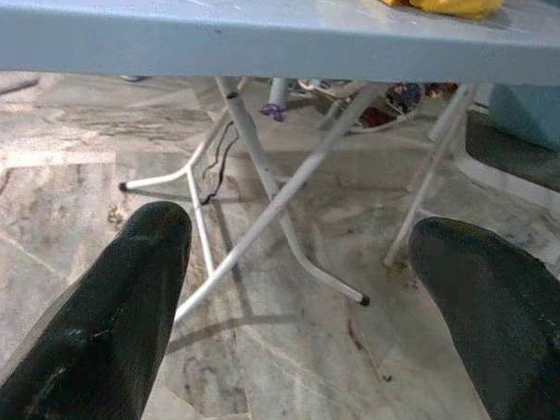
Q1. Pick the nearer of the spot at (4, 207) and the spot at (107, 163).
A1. spot at (4, 207)

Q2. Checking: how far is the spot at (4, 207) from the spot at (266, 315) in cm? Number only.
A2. 78.0

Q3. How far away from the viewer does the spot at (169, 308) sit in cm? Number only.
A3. 8.2

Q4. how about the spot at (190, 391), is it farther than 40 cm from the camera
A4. Yes.

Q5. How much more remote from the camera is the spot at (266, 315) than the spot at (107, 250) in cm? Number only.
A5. 86.3

